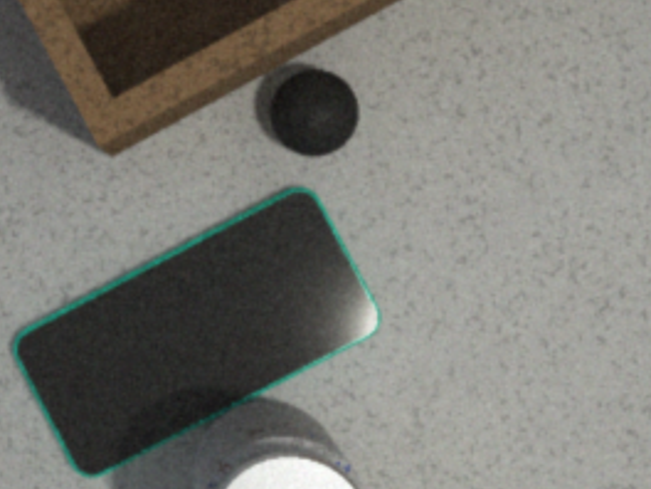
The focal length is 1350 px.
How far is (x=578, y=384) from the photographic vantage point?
66.1cm

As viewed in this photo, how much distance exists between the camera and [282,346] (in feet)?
2.090

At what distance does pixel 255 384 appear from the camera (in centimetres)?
63.6

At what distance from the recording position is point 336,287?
63.9 cm

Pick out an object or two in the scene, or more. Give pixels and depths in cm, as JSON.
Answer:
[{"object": "phone", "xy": [196, 332], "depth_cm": 63.2}]
